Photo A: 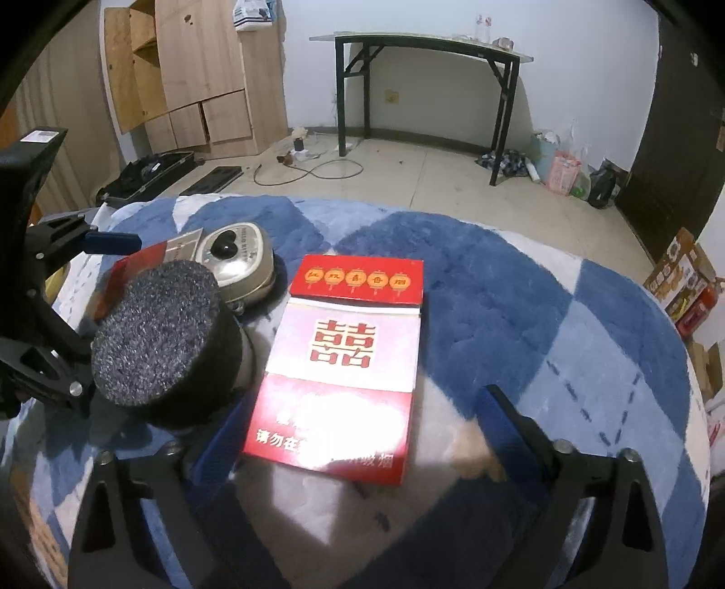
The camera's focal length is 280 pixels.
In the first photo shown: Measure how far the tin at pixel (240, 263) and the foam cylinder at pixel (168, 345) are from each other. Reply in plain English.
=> Estimated: 6.3 cm.
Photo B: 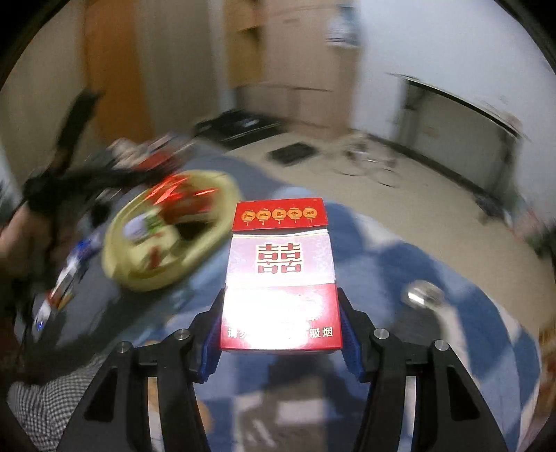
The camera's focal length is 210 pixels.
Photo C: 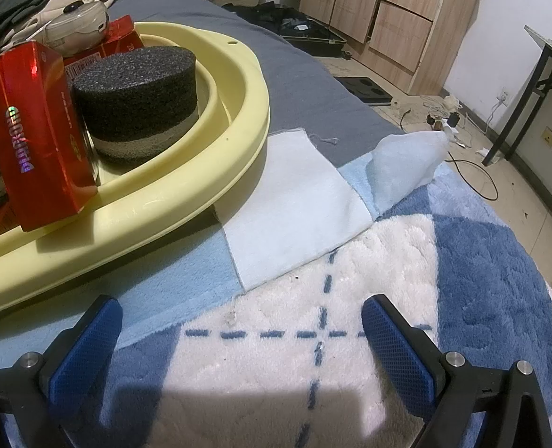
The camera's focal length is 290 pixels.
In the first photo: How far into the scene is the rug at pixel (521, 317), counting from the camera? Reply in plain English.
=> 13.1 cm, roughly.
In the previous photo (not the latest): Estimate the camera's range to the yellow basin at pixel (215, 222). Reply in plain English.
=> 34.4 cm.
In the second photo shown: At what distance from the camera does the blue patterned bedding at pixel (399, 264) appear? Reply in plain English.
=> 27.2 cm, roughly.
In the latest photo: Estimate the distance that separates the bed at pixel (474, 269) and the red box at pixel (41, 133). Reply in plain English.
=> Close to 17.5 cm.
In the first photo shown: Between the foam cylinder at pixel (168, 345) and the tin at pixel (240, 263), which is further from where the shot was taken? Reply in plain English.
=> That would be the tin.
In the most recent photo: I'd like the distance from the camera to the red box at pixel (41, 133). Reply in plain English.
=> Approximately 5.8 cm.
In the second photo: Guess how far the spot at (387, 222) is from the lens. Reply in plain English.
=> The spot at (387, 222) sits about 100.1 cm away.
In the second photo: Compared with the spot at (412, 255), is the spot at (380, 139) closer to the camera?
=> No.
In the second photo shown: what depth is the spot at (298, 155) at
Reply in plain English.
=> About 142.9 cm.
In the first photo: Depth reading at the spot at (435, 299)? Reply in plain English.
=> I'd estimate 14.0 cm.
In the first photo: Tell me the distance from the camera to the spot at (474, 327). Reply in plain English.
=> Estimated at 13.0 cm.
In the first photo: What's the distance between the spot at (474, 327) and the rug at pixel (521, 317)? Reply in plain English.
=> Roughly 2.9 cm in a straight line.
